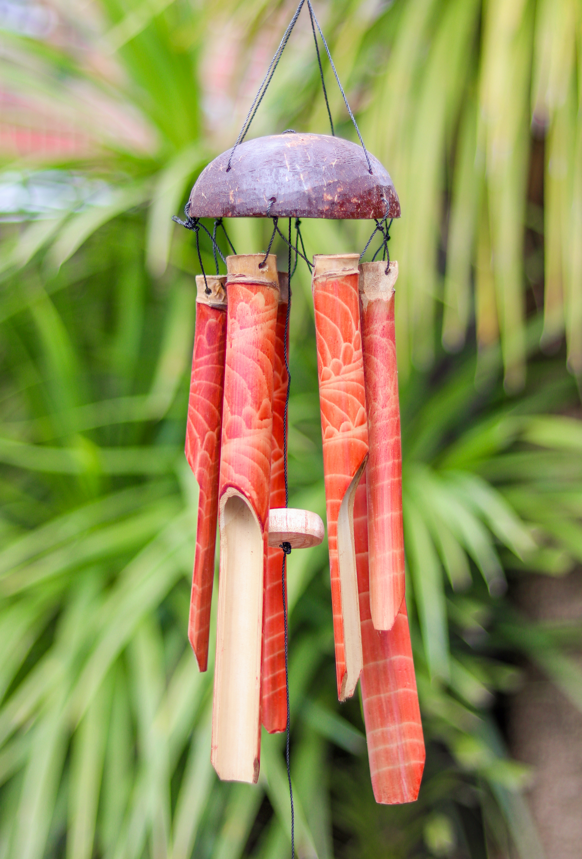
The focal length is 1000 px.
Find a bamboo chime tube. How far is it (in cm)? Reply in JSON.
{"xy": [245, 512], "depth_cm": 55.8}
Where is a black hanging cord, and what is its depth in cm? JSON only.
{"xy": [196, 230], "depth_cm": 58.7}
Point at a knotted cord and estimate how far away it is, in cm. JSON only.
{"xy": [384, 240], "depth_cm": 57.6}
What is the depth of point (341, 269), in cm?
54.6
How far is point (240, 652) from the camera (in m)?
0.534
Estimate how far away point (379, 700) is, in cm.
57.2
